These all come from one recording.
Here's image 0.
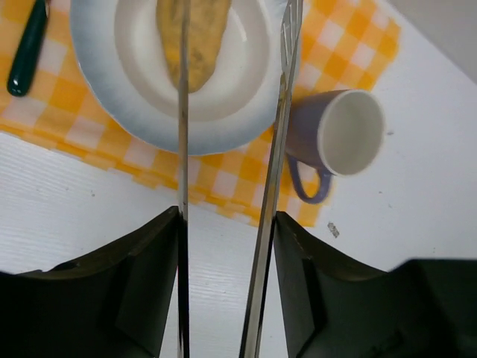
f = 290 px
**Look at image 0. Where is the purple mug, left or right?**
right

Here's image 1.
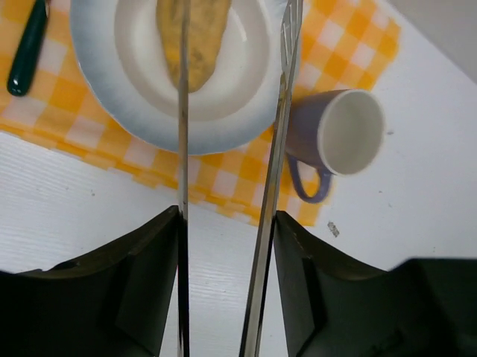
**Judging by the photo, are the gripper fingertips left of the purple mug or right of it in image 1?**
left

